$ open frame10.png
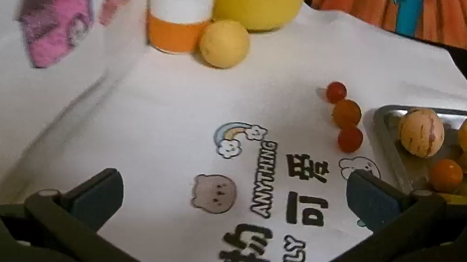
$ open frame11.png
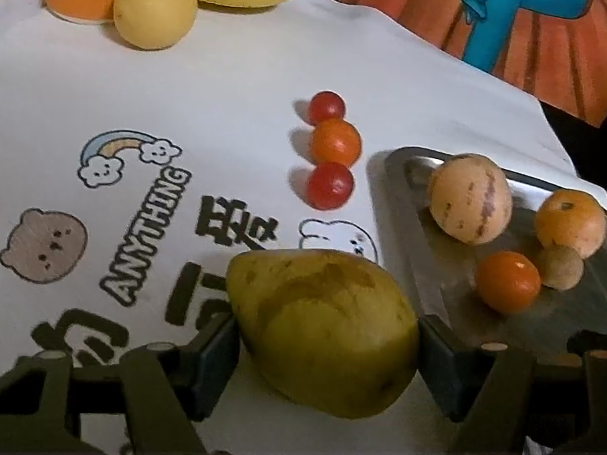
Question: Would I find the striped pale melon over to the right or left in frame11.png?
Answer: Right

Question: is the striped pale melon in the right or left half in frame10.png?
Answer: Right

